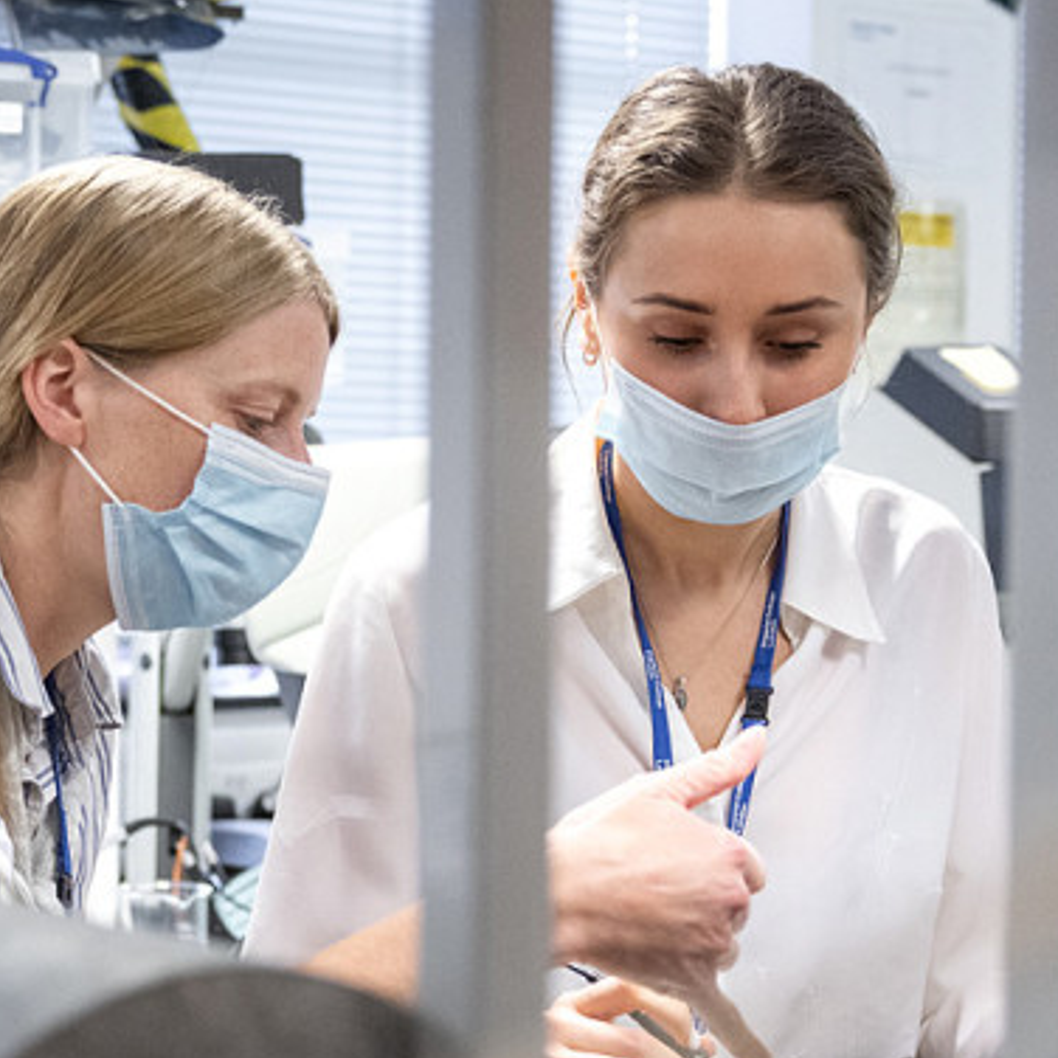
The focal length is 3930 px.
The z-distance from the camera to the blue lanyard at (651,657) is 2.80 m.
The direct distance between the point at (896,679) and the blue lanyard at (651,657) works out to 0.18 m.
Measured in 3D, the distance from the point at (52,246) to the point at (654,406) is 0.43 m.
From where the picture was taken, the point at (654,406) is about 2.72 m away.
